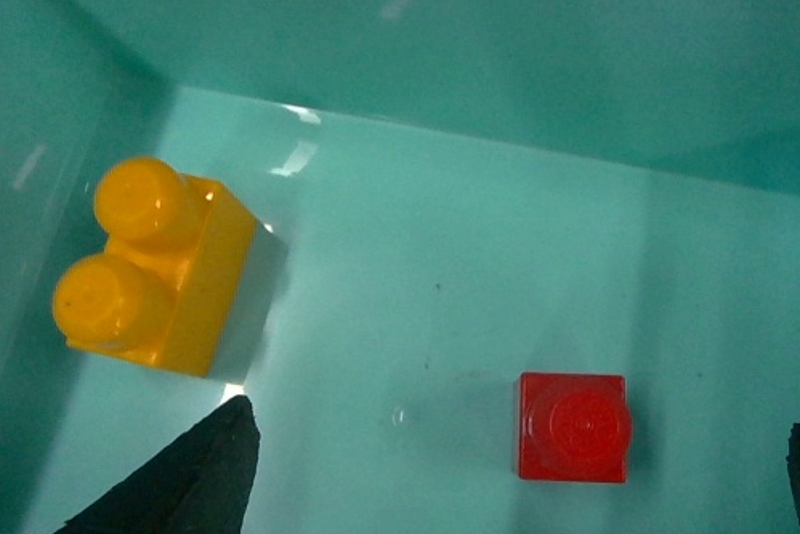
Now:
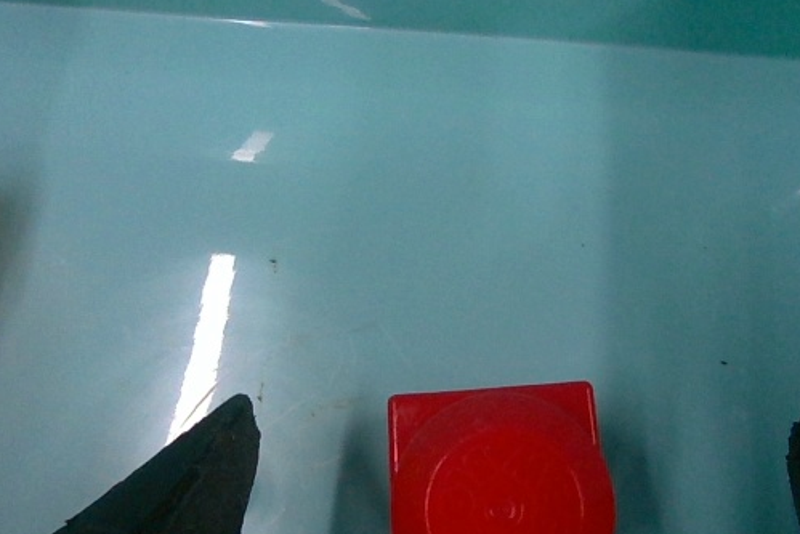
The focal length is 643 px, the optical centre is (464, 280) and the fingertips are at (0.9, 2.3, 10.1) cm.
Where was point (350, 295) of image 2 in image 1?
[482, 312]
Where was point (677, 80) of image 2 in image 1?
[690, 197]
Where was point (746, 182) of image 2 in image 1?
[726, 265]
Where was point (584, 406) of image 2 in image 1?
[620, 388]
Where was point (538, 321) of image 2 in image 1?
[592, 339]
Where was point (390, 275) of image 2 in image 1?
[506, 301]
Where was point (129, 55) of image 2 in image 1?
[352, 148]
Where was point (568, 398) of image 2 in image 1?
[613, 383]
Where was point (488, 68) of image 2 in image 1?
[575, 176]
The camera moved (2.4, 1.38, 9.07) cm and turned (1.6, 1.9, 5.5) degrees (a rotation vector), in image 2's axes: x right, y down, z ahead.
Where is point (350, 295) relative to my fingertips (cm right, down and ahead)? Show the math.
In image 1: (482, 312)
Lens distortion: small
With the camera's turn undone = (482, 312) rotated by (-1.6, -1.9, -5.5) degrees = (465, 329)
Parallax in x = 465 - 350 = 115 px
Pixels from centre = 465 - 464 = 1 px
Depth = (focal length · move right - pixels from centre · move ahead) / parallax = (643 · 2.4 - 1 · 9.07) / 115 = (1543.2 - 9.07) / 115 = 1534.13 / 115 = 13.3 cm
Right of the camera = (x - centre x) · depth / focal length = (350 - 464) · 13.3 / 643 = -2.4 cm
Down from the camera = (y - centre y) · depth / focal length = (295 - 280) · 13.3 / 643 = 0.3 cm
Offset = (right, down, depth) - fingertips = (-2.4, 0.3, 13.3) - (0.9, 2.3, 10.1) = (-3.3, -2.0, 3.2) cm
Is that point where the fingertips would close? no
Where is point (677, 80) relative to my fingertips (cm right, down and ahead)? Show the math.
In image 1: (690, 197)
Lens distortion: small
With the camera's turn undone = (690, 197) rotated by (-1.6, -1.9, -5.5) degrees = (658, 196)
Parallax in y = 196 - 80 = 116 px
Pixels from centre = 196 - 280 = -84 px
Depth = (focal length · move down - pixels from centre · move ahead) / parallax = (643 · 1.38 - (-84) · 9.07) / 116 = (887.34 - (-761.88)) / 116 = 1649.22 / 116 = 14.2 cm
Right of the camera = (x - centre x) · depth / focal length = (677 - 464) · 14.2 / 643 = 4.7 cm
Down from the camera = (y - centre y) · depth / focal length = (80 - 280) · 14.2 / 643 = -4.4 cm
Offset = (right, down, depth) - fingertips = (4.7, -4.4, 14.2) - (0.9, 2.3, 10.1) = (3.8, -6.7, 4.1) cm
Is that point where the fingertips would close? no
